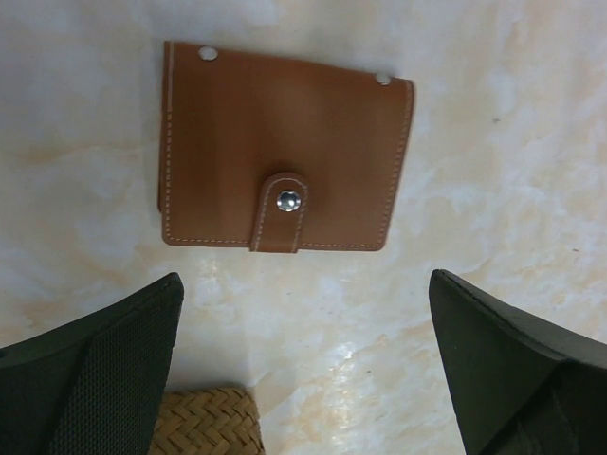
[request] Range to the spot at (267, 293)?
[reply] approximately 8.4 inches
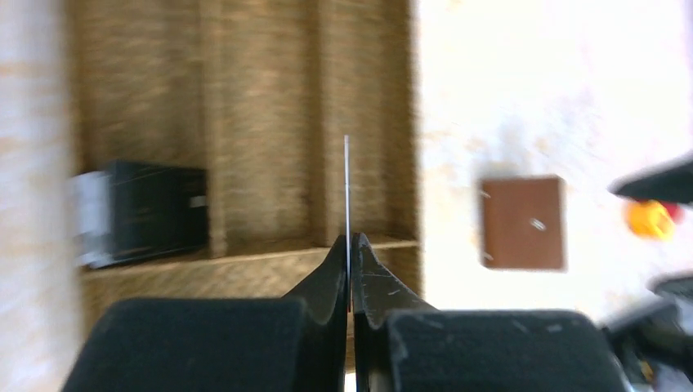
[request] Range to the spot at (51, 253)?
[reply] approximately 9.9 inches
